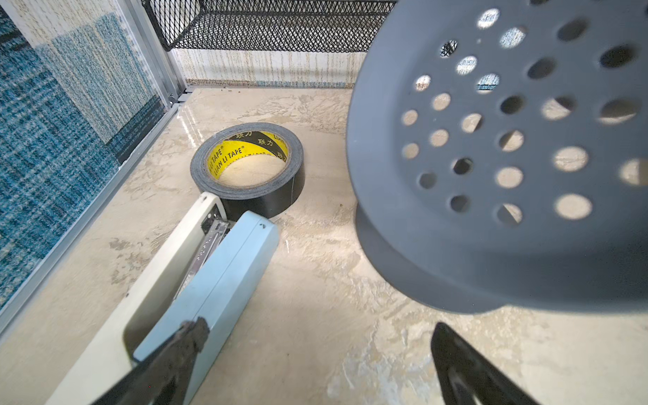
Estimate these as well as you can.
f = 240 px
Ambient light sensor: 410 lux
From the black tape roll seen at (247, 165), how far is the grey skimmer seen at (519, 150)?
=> 239 millimetres or so.
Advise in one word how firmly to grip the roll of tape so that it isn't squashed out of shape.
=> Gently
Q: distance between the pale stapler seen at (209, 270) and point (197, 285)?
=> Roughly 10 millimetres.
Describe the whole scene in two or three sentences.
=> A roll of black tape, a light blue and cream stapler and a large grey piece with round holes are on or above a pale, marbled surface. A black mesh item stands at the back, and a blue and cream textured area lies beyond the metal edging on the left. Two dark gripper tips reach in from the bottom.
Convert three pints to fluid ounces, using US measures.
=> Three US pints are 48 US fluid ounces.
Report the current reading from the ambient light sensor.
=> 410 lux
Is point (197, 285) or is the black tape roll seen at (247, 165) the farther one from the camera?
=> The black tape roll seen at (247, 165) is the more distant one.
